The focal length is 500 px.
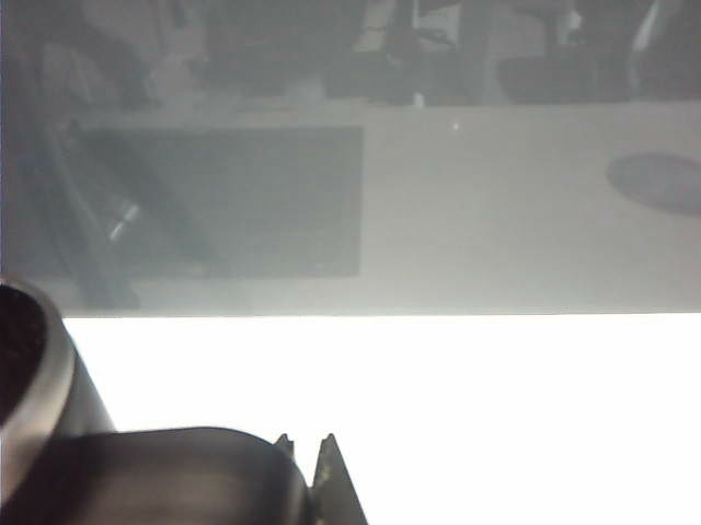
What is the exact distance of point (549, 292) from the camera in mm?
411

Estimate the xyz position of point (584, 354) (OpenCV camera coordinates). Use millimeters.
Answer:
(194, 80, 427)

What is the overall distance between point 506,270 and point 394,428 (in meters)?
0.155

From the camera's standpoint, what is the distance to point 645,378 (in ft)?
1.431

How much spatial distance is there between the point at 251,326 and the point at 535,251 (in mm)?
241

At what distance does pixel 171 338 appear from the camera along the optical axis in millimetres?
433

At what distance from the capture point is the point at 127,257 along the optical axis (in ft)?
1.289

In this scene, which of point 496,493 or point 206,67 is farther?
point 496,493

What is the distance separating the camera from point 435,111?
0.322 m

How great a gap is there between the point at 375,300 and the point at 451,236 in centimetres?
8.6

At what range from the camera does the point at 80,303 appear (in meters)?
0.422

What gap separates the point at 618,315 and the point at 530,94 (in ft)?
0.709

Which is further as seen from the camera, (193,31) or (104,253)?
(104,253)

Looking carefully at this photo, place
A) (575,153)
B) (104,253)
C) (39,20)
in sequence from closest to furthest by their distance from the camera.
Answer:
(39,20) < (575,153) < (104,253)

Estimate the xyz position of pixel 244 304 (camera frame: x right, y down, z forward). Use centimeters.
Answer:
(-9.5, 3.7, 42.2)

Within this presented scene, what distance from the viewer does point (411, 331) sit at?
0.423 metres

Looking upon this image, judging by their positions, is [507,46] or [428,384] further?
[428,384]

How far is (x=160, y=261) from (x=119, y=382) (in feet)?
0.422

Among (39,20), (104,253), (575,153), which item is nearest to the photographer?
(39,20)

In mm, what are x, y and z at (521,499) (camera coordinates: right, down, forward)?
(116, 167, 351)

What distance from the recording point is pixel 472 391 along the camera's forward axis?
0.430 meters

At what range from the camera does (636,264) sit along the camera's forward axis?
1.289ft

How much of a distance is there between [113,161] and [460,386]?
0.326 metres
